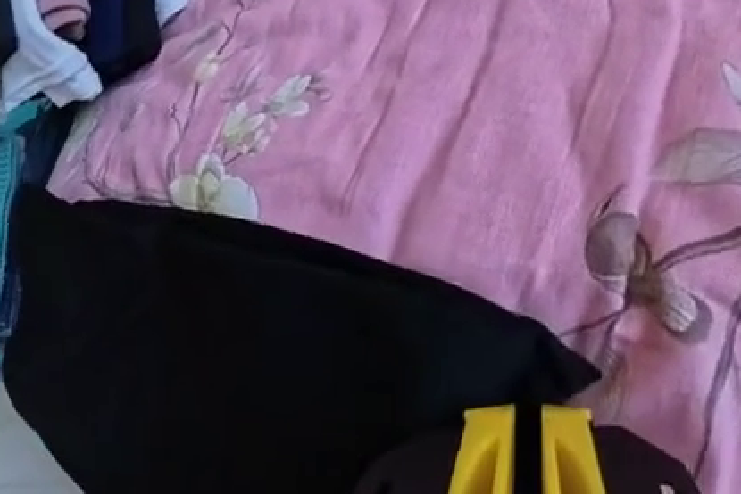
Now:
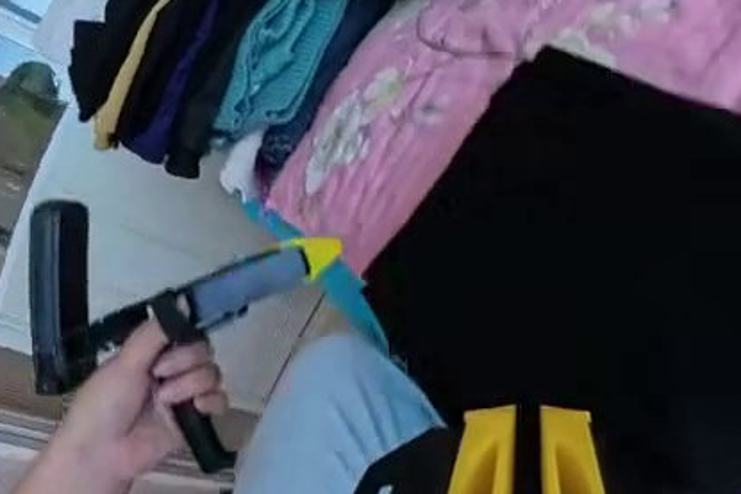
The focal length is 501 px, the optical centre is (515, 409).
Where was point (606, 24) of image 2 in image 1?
[239, 135]
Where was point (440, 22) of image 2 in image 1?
[103, 150]
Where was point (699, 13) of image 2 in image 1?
[344, 89]
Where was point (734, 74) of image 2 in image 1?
[389, 185]
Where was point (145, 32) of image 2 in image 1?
out of view
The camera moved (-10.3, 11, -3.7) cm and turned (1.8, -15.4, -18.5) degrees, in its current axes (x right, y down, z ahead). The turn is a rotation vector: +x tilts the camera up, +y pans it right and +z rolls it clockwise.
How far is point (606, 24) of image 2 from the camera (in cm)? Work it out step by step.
Same point in image 1: (239, 135)
Lens distortion: too large to triangulate
Estimated depth ≈ 31.3 cm
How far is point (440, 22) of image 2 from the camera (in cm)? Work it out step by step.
Same point in image 1: (103, 150)
Lens distortion: too large to triangulate
Estimated depth ≈ 45.1 cm
